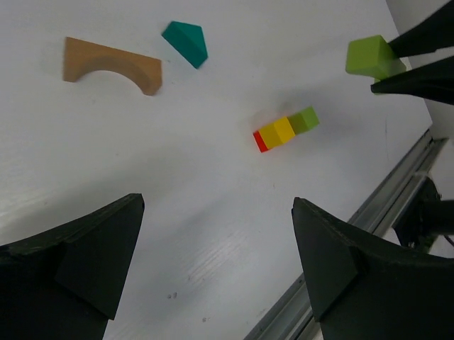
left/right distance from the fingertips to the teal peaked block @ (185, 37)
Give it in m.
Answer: 0.036 to the left
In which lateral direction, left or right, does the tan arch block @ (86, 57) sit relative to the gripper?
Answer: left
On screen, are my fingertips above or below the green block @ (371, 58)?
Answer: Below.
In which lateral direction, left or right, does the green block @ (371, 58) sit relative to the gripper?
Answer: right
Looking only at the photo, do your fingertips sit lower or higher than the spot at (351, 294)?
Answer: Higher.
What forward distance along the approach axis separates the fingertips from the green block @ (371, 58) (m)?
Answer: 0.123
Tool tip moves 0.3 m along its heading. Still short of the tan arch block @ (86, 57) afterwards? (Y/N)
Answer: N.
